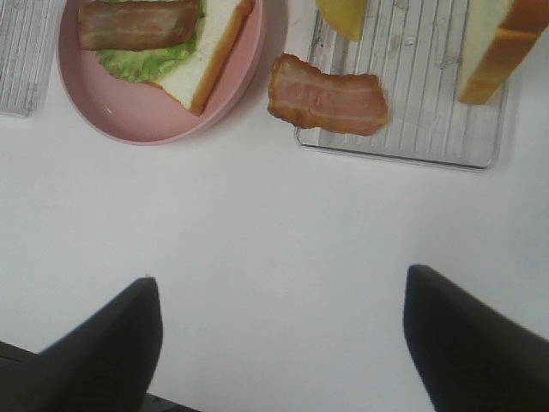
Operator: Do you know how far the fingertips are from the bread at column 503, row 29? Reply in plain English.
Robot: The gap from the gripper tips to the bread at column 503, row 29 is around 7.2in.
